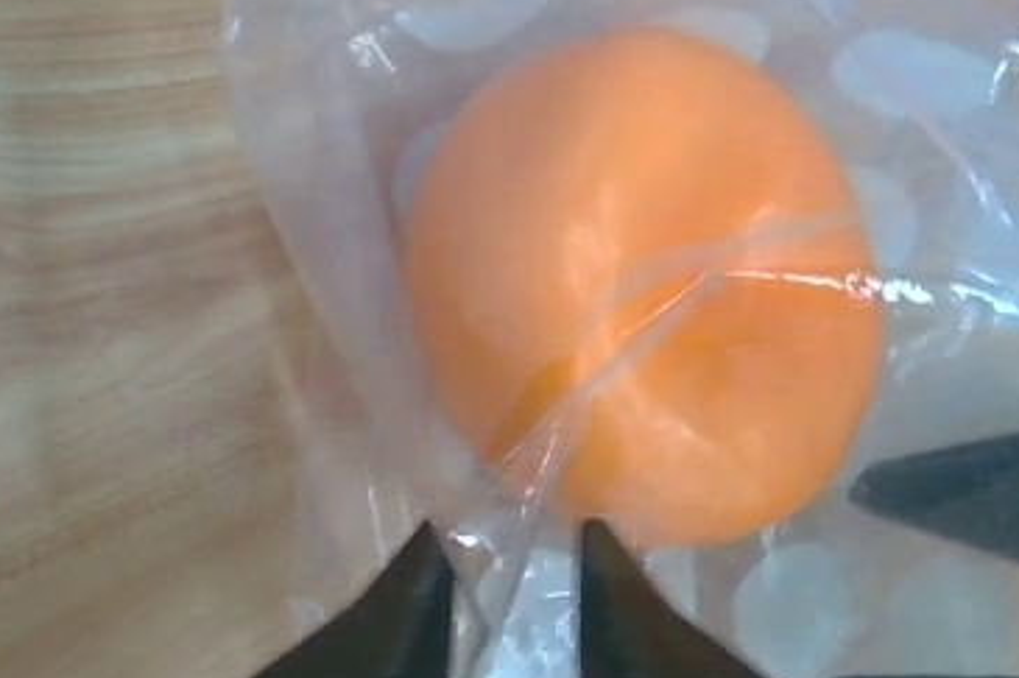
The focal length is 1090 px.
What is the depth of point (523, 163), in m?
0.158
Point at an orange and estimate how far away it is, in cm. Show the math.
Position in the image: (635, 246)
Edge pixels: (579, 43), (705, 543)
Apparent span = √((705 - 579)² + (543 - 43)²) = 516 px
Physical span ≈ 8.0 cm
Depth = focal length · physical span / apparent span = 1090 · 8.0 / 516 = 16.9 cm
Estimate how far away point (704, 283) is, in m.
0.163
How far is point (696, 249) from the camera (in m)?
0.163
